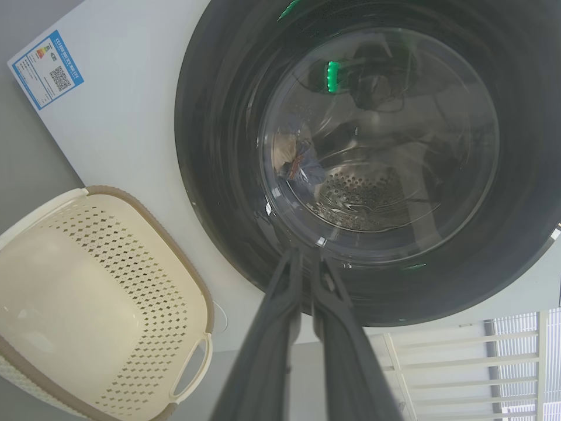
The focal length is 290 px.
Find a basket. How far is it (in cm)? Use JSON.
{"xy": [79, 304], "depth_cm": 42.8}
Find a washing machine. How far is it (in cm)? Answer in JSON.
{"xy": [440, 139], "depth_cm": 35.2}
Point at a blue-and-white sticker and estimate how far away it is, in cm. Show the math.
Position in the image: (45, 69)
Edges: (33, 47), (63, 94)
Span in the image = sqrt((63 - 33)^2 + (94 - 47)^2) = 56 px
Actual span ≈ 7.2 cm
Distance = focal length * actual span / span in the image = 290 * 7.2 / 56 = 37.3 cm
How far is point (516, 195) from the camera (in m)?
0.34
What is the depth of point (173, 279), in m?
0.47
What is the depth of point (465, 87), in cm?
32.2
